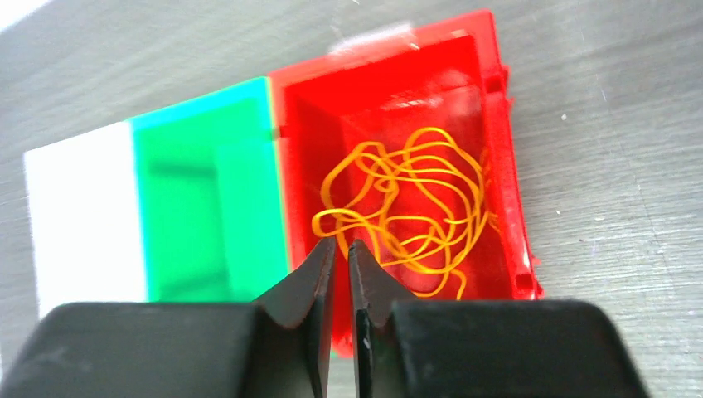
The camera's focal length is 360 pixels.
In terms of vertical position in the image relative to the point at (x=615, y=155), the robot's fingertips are further down.
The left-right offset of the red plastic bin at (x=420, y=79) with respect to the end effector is 0.047 meters to the right.
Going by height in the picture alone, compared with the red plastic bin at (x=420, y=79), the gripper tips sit lower.
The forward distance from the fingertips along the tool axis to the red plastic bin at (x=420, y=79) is 0.110 meters.
